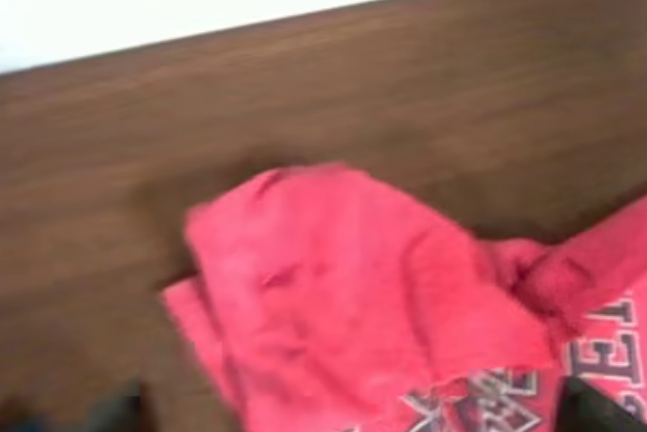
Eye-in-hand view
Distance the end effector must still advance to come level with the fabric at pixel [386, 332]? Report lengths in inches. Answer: 7.5 inches
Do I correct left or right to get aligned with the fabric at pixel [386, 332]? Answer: right
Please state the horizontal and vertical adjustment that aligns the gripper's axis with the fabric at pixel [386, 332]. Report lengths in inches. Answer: right 0.6 inches, down 5.3 inches
